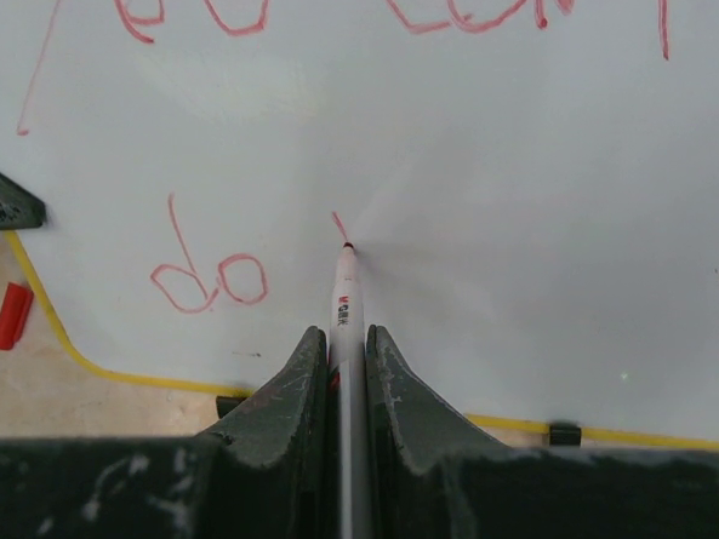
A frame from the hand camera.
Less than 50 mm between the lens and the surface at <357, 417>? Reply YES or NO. NO
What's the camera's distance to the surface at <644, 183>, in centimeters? Around 16.9 cm.
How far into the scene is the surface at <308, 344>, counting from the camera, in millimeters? About 126 mm.
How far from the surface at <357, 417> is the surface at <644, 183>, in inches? That's roughly 5.0 in.
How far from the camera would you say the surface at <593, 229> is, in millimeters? Somewhere near 182 mm.
